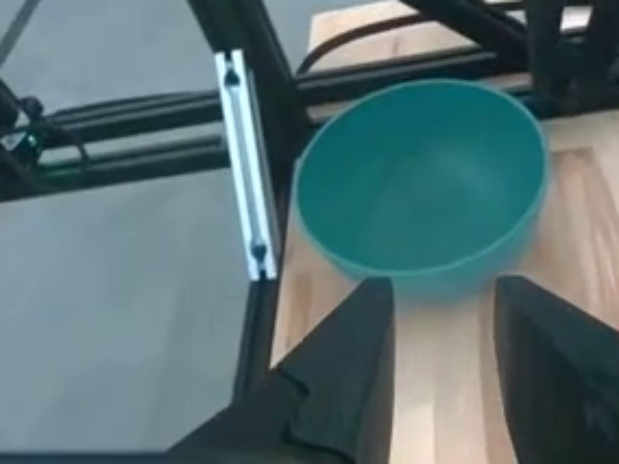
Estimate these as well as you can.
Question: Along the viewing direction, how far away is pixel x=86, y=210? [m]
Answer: 1.848 m

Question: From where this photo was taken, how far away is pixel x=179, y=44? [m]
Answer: 2.188 m

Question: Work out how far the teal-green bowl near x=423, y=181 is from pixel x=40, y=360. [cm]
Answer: 134.0 cm

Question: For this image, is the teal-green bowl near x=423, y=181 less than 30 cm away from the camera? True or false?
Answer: False

